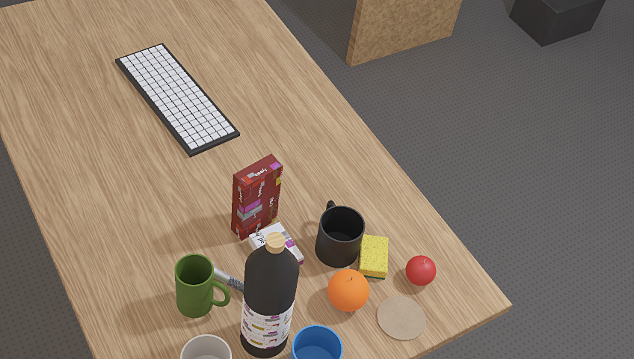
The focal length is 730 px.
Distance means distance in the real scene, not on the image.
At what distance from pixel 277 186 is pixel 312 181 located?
7.34 inches

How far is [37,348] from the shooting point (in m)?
2.222

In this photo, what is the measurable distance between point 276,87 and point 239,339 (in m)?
0.680

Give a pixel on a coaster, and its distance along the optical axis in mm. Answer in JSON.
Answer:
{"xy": [401, 318], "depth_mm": 1396}

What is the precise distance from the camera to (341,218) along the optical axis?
4.833 ft

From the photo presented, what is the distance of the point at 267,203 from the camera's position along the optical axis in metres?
1.440

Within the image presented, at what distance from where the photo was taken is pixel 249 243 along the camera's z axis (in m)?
1.470

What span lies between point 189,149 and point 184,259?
1.189ft

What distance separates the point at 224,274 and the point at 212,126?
1.320 feet

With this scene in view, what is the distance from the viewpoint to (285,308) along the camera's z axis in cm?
119.6

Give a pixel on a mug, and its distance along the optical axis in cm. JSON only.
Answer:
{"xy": [340, 229], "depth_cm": 150.3}

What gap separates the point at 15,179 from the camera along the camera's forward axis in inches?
103.22

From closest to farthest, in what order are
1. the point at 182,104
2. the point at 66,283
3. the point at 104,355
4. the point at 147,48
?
the point at 104,355 < the point at 66,283 < the point at 182,104 < the point at 147,48

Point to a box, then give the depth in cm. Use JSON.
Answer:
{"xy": [256, 196], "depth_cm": 139.1}

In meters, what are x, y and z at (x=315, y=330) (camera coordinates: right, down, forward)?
(-0.002, 0.270, 1.293)

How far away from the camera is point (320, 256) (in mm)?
1455

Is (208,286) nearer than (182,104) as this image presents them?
Yes

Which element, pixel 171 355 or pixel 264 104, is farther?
pixel 264 104

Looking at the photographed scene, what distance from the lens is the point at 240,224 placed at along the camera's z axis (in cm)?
143.7

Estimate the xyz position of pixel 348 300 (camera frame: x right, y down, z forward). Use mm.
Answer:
(59, 224, 1345)
